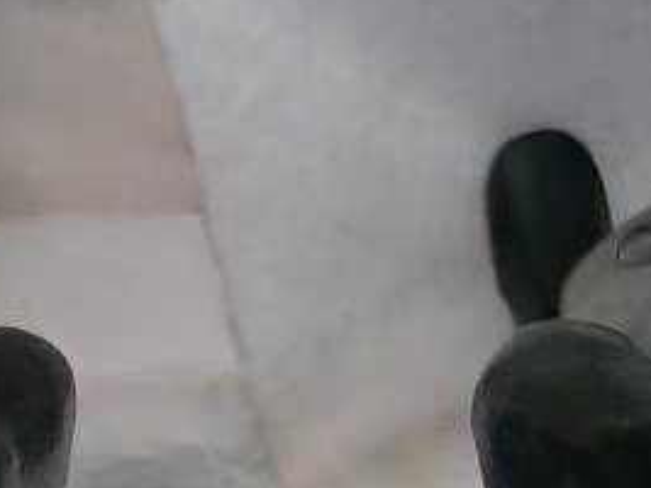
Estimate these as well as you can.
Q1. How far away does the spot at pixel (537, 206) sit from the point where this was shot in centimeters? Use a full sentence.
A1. Measured from the camera, the spot at pixel (537, 206) is 58.3 cm away.

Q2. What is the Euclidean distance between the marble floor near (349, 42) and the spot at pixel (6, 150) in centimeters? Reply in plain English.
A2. Straight-line distance, the marble floor near (349, 42) to the spot at pixel (6, 150): 22.3 cm.

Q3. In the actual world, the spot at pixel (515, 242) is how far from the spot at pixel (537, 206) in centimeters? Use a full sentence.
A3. In the real scene, the spot at pixel (515, 242) and the spot at pixel (537, 206) are separated by 2.4 cm, point to point.

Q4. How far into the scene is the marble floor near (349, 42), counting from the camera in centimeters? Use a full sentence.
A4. The depth at the marble floor near (349, 42) is 60.0 cm.

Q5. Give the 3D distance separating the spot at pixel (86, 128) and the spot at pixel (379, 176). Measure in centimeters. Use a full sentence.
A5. A string stretched from the spot at pixel (86, 128) to the spot at pixel (379, 176) would measure 18.3 cm.

